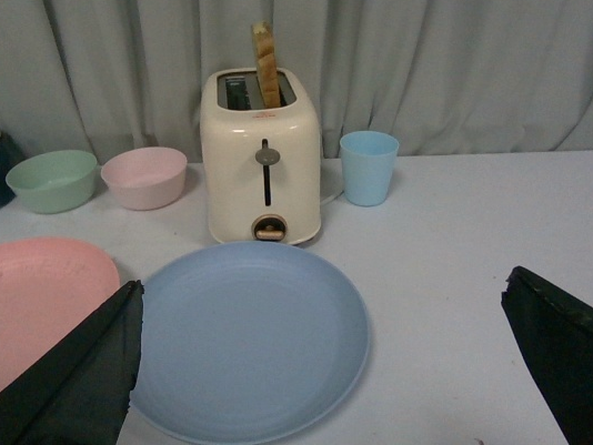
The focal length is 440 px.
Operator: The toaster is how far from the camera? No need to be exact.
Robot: roughly 0.44 m
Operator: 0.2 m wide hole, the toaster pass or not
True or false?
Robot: true
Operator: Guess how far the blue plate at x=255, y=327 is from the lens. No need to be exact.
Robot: roughly 0.42 m
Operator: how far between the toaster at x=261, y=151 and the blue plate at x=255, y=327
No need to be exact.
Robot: roughly 0.17 m
